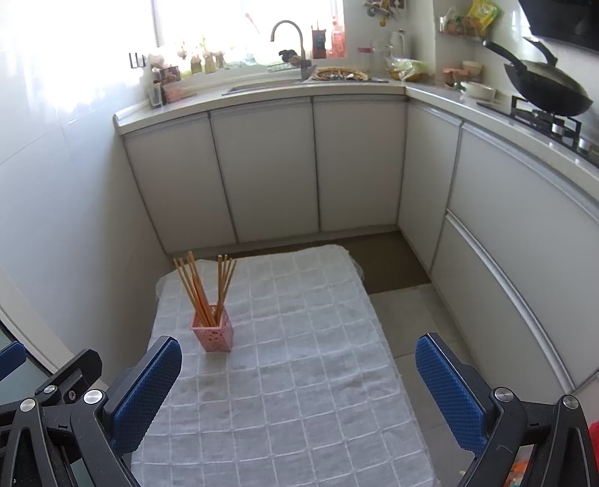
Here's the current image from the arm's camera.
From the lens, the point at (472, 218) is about 77.4 centimeters away.
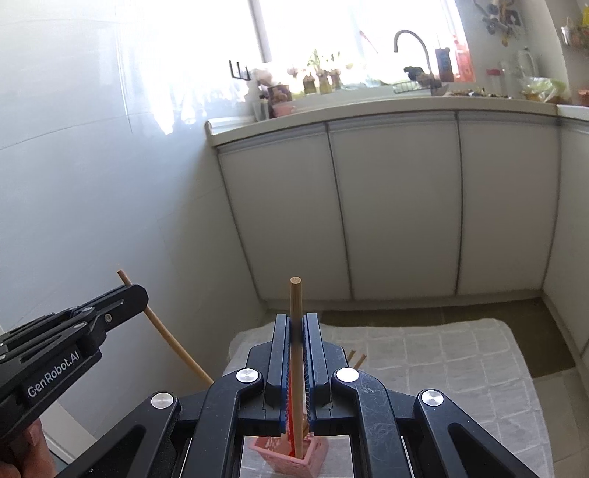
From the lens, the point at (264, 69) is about 112.5 centimeters away.
